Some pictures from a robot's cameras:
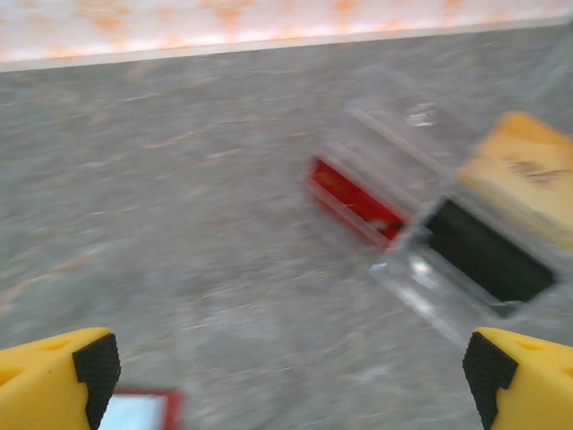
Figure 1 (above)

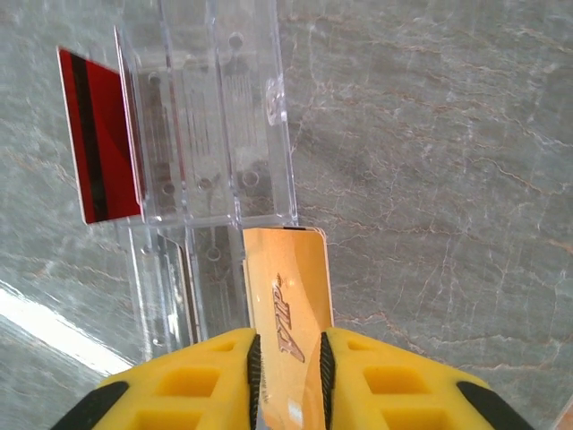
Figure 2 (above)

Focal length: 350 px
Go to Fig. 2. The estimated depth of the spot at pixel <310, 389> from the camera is 13.0 cm.
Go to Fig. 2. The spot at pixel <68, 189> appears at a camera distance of 22.1 cm.
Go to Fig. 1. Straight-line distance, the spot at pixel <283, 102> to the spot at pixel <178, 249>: 19.5 cm.
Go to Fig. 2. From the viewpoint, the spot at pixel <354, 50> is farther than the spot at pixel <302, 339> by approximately 9.7 cm.
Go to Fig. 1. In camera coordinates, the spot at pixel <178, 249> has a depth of 31.3 cm.
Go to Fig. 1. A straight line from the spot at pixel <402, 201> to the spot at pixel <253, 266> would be 13.6 cm long.
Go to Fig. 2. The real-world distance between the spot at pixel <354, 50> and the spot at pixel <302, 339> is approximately 18.5 cm.
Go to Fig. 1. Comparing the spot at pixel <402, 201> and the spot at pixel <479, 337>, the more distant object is the spot at pixel <402, 201>.
